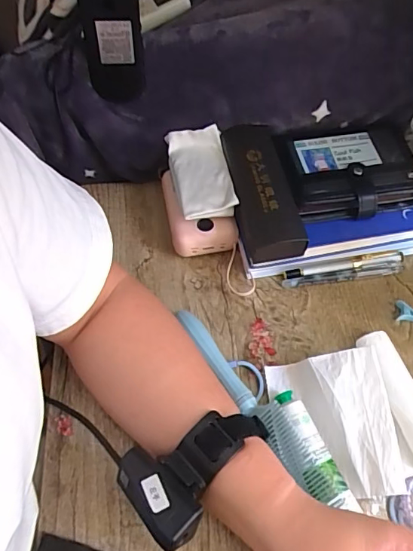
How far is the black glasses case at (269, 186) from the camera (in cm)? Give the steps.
Edge pixels: (238, 125), (282, 260)
Physical span: about 14.8 cm
Apparent span = sqrt((282 - 238)^2 + (260 - 125)^2) = 142 px
Focal length: about 470 px
Distance from the camera = focal length * physical span / apparent span = 470 * 14.8 / 142 = 49.0 cm
